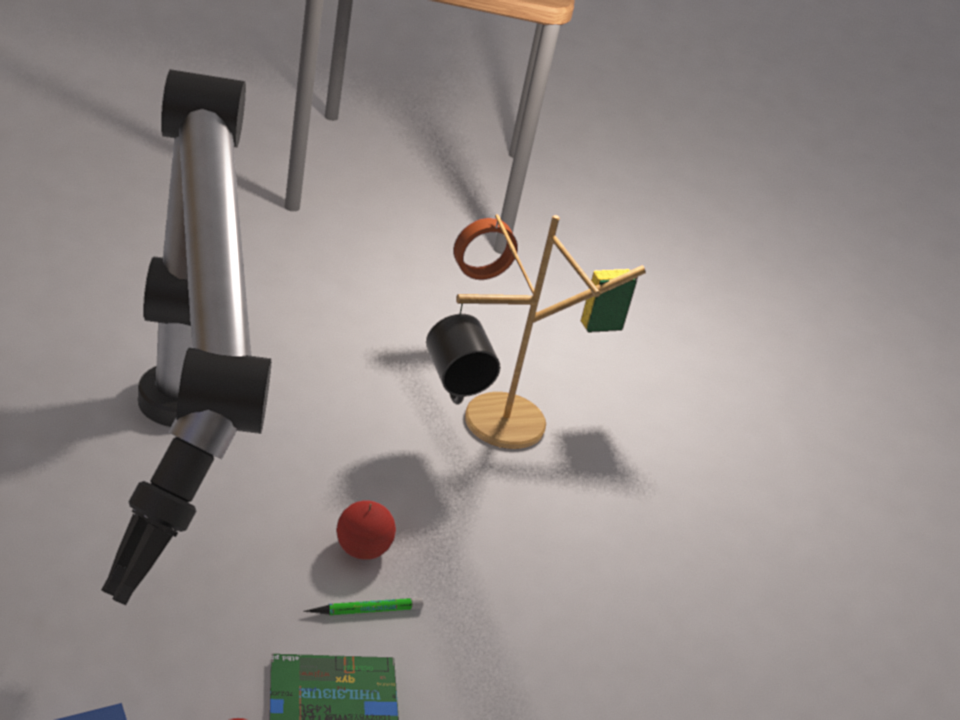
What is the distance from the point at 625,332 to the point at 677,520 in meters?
0.45

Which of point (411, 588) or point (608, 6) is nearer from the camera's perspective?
point (411, 588)

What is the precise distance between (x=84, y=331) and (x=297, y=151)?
0.52m

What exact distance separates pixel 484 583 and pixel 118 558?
0.46m

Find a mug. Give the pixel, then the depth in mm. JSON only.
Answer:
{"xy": [468, 367], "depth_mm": 1769}

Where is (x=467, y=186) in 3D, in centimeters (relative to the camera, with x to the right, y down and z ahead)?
(-2.4, -33.4, 245.8)

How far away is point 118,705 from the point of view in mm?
1333

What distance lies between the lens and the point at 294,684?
1.43 metres

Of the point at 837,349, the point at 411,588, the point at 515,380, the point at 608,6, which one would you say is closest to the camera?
the point at 411,588

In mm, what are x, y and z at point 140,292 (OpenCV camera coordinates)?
(-529, -105, 1992)

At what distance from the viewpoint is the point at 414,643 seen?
1526 millimetres

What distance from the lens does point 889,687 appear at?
1.61 meters

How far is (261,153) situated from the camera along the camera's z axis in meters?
2.42

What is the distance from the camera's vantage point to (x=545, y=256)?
1717 millimetres

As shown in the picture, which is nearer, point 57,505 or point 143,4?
point 57,505

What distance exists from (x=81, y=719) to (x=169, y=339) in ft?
1.81

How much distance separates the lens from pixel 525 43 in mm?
3084

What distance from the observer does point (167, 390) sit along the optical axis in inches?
68.69
